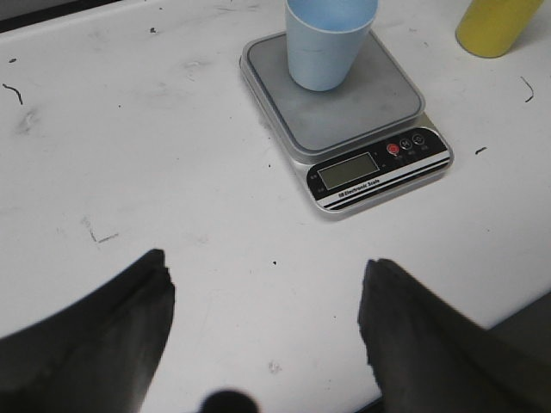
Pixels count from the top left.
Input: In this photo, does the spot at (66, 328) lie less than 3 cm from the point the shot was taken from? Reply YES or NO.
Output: NO.
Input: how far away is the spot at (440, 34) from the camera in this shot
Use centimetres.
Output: Approx. 50.3 cm.
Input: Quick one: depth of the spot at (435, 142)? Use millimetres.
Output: Approx. 403 mm.
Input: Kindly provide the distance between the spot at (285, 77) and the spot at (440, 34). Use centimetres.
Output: Approx. 22.2 cm.
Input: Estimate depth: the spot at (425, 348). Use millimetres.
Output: Approx. 85 mm.
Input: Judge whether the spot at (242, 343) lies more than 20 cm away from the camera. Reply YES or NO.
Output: YES.
